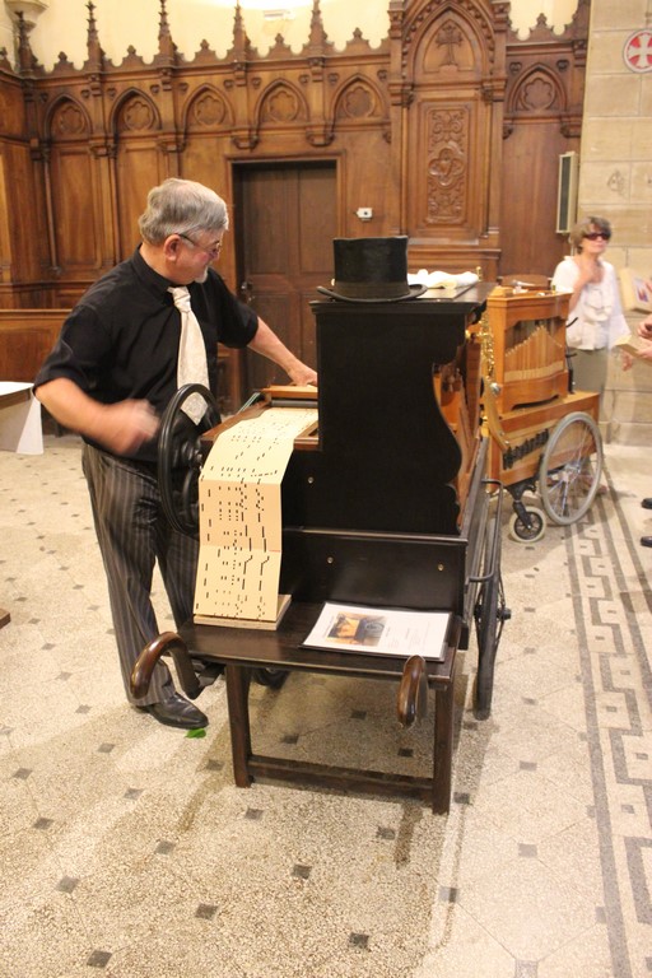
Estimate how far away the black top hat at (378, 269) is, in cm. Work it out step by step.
Endpoints: (317, 292), (425, 287)
Real size ≈ 24.5 cm
Size in the image = √((425 - 317)² + (292 - 287)²) = 108 px
Focal length ≈ 840 px
Depth = focal length × real size / size in the image = 840 × 24.5 / 108 = 190.6 cm
